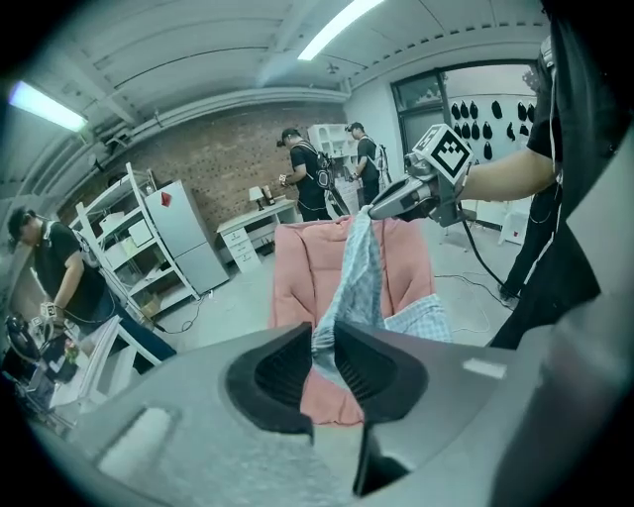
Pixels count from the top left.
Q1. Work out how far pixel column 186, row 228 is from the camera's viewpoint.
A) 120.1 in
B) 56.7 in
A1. B

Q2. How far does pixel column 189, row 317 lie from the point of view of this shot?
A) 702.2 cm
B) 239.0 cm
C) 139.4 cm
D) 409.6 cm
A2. C

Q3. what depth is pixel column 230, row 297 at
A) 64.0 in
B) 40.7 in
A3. A

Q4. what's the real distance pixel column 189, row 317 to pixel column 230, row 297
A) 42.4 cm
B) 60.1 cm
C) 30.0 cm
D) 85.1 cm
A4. B

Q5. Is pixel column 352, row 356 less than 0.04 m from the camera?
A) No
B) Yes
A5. A

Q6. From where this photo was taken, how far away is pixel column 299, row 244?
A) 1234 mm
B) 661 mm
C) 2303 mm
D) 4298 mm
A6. B

